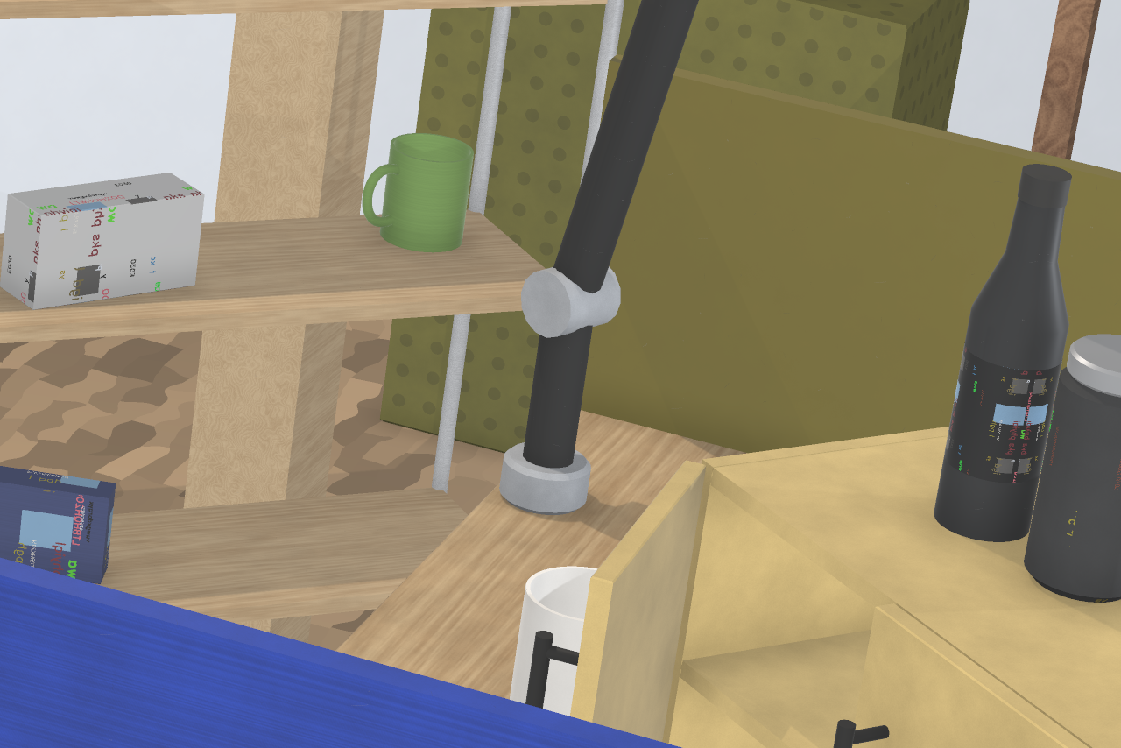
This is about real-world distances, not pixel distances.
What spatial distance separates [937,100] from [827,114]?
6.313 ft

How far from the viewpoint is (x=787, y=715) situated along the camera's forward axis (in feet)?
8.43

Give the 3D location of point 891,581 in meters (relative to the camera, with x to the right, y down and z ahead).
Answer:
(0.197, 0.123, 2.447)

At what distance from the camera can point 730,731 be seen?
8.751 feet

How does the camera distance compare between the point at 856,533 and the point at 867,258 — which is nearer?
the point at 856,533

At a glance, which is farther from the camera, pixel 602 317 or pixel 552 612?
pixel 602 317

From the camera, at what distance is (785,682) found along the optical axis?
2.61m

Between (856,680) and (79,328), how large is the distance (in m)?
1.30

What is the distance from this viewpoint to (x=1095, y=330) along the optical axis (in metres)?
3.19

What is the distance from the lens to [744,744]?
2679 millimetres

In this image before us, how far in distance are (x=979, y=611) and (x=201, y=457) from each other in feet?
6.82

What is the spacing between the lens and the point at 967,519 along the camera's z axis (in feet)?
8.26

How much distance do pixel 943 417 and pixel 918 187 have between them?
0.19 meters

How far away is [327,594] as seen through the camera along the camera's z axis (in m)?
4.00

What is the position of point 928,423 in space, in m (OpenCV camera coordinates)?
(0.293, 0.039, 3.263)

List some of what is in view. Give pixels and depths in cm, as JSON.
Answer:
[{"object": "bottle", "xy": [1009, 373], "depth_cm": 247.7}]

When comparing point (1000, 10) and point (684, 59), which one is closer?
point (684, 59)

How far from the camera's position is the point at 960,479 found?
2513 mm
